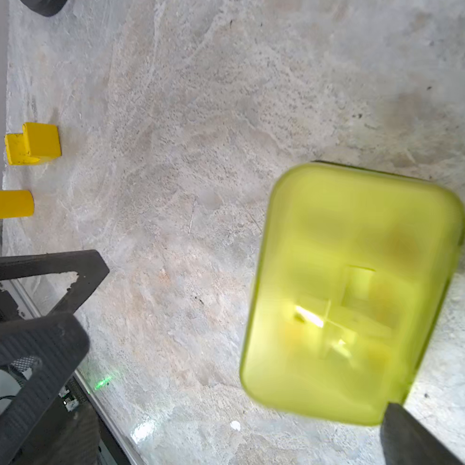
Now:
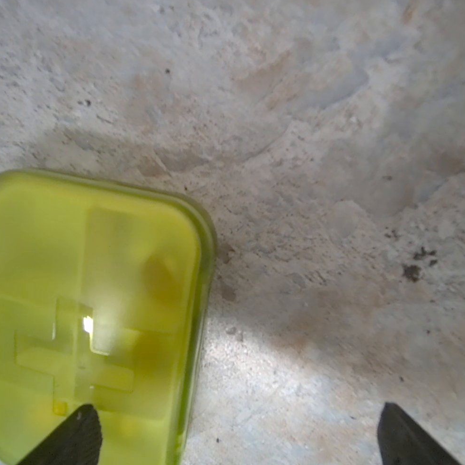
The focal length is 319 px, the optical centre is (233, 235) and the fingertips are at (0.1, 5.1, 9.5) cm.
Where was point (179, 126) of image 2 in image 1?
[433, 128]
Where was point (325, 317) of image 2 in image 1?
out of view
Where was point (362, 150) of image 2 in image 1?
out of view
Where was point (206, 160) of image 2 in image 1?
[454, 155]
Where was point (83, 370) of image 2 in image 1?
[333, 309]
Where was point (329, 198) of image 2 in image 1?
out of view
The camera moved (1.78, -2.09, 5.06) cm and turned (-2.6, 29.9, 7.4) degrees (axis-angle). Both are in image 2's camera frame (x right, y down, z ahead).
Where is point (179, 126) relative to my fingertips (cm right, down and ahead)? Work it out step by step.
Match in image 1: (433, 128)
Lens distortion: small
Without the rotation = (433, 128) rotated by (2.6, -29.9, -7.4) degrees = (233, 117)
Shift in x = 233 − 179 = 54 px
Pixels from centre = 233 − 233 = 0 px
Depth = (focal length × move right − pixels from centre × move ahead) ÷ shift = (319 × 1.78 − 0 × 5.06) ÷ 54 = (567.82 − 0) ÷ 54 = 567.82 ÷ 54 = 10.5 cm
Right of the camera ≈ -1.8 cm
Down from the camera ≈ -3.4 cm
From the fingertips = (right, down, depth) − fingertips = (-1.8, -3.4, 10.5) − (0.1, 5.1, 9.5) = (-1.9, -8.5, 1.0) cm
Between the fingers? no
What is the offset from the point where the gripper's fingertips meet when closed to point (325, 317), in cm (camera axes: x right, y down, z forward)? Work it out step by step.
Match in image 1: out of view, so can't triangulate
Estimated depth ≈ 11.0 cm
Right of the camera ≈ 3.2 cm
Down from the camera ≈ 2.6 cm
From the fingertips = (right, down, depth) − fingertips = (3.2, 2.6, 11.0) − (0.1, 5.1, 9.5) = (3.1, -2.5, 1.5) cm
Between the fingers? no
